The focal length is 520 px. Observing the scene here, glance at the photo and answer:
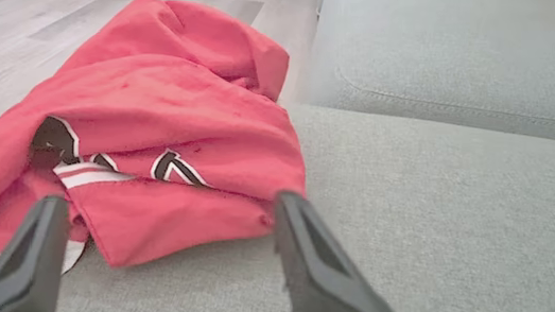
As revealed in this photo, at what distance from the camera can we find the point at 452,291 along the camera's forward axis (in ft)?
0.973

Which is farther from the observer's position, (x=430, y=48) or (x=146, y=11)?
(x=430, y=48)

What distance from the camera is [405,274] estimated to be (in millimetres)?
303

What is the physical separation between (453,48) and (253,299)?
591mm

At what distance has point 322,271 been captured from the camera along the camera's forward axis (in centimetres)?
8.5

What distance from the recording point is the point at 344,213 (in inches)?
13.54

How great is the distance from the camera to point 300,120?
0.481 metres

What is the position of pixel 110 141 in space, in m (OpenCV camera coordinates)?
(-0.091, -0.008, 0.277)

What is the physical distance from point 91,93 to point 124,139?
0.038m

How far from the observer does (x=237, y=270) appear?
28.8cm

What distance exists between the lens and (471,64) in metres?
0.728

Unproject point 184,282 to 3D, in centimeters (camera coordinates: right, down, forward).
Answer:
(-5.0, 6.8, 27.5)

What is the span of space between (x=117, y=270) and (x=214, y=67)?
144 millimetres

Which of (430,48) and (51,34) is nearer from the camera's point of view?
(430,48)

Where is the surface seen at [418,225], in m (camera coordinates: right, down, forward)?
(0.085, 0.043, 0.344)

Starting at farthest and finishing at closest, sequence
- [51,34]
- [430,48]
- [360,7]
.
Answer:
[51,34]
[360,7]
[430,48]

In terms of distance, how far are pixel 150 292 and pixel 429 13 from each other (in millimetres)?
776

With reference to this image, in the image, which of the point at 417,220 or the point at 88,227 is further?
the point at 417,220

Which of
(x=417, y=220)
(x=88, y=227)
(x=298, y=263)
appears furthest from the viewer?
(x=417, y=220)

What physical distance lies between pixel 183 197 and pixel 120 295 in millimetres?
61

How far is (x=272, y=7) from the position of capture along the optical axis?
7.867ft

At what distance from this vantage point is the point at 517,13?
95.9 centimetres
